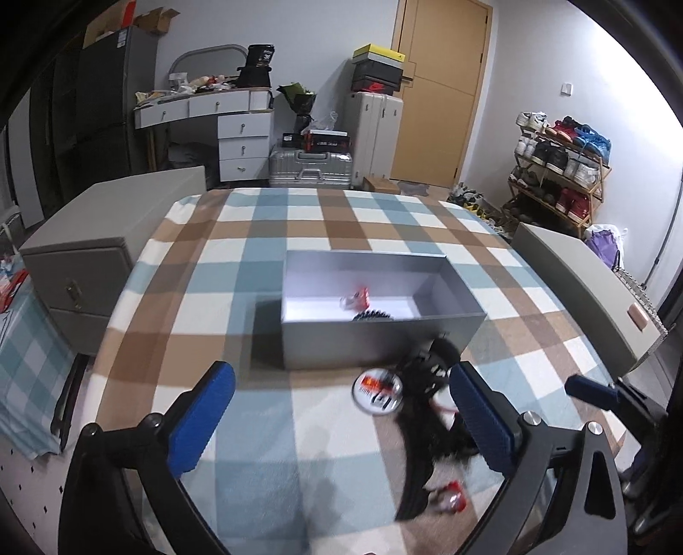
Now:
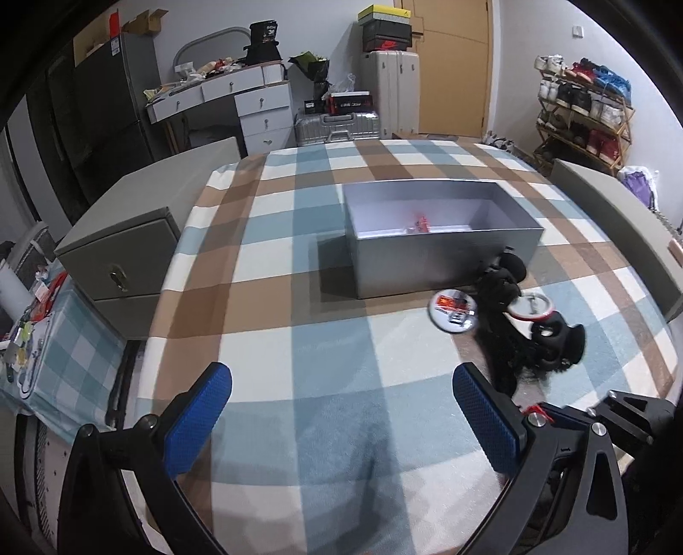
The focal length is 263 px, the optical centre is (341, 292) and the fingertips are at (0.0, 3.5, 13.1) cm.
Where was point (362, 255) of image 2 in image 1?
[287, 335]
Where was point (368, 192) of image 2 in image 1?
[311, 261]
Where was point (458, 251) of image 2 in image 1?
[388, 336]
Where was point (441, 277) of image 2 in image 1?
[370, 356]
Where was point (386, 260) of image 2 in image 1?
[312, 341]
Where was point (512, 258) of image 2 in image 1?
[446, 344]
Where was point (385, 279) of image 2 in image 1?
[311, 356]
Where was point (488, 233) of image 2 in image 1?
[420, 321]
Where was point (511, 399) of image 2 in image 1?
[427, 481]
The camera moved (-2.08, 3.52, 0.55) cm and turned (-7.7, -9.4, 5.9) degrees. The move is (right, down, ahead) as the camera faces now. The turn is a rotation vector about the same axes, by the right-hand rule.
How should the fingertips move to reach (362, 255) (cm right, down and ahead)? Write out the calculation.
Same point in image 1: (287, 335)
Lens distortion: small
Without the rotation = (287, 335) rotated by (7.7, 9.4, -5.9) degrees = (334, 302)
Disparity in y = 302 − 255 = 47 px
Pixels from centre = 302 − 292 = 10 px
Depth = (focal length × move down − pixels from centre × move ahead) ÷ disparity = (263 × 3.52 − 10 × 0.55) ÷ 47 = (925.76 − 5.5) ÷ 47 = 920.26 ÷ 47 = 19.6 cm
Right of the camera = (x − centre x) × depth ÷ focal length = (362 − 341) × 19.6 ÷ 263 = 1.6 cm
Down from the camera = (y − centre y) × depth ÷ focal length = (255 − 292) × 19.6 ÷ 263 = -2.8 cm
Offset = (right, down, depth) − fingertips = (1.6, -2.8, 19.6) − (0.0, 3.5, 13.1) = (1.6, -6.3, 6.5) cm
Between the fingers? no
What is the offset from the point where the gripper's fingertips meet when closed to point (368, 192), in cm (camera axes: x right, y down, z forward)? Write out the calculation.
Same point in image 1: (311, 261)
Lens distortion: too large to triangulate
Depth by eye ≈ 25.1 cm
Right of the camera ≈ 2.7 cm
Down from the camera ≈ -10.1 cm
Offset = (right, down, depth) − fingertips = (2.7, -10.1, 25.1) − (0.0, 3.5, 13.1) = (2.7, -13.6, 12.0) cm
Between the fingers? no
